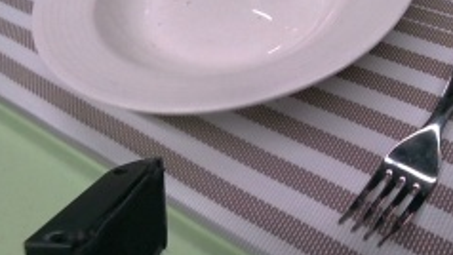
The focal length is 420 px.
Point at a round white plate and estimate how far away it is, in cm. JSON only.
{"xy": [202, 14], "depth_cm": 24.9}
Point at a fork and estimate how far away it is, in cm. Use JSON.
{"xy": [383, 208], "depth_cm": 17.4}
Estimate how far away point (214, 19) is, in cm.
24.5
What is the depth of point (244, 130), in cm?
20.6
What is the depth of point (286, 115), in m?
0.208
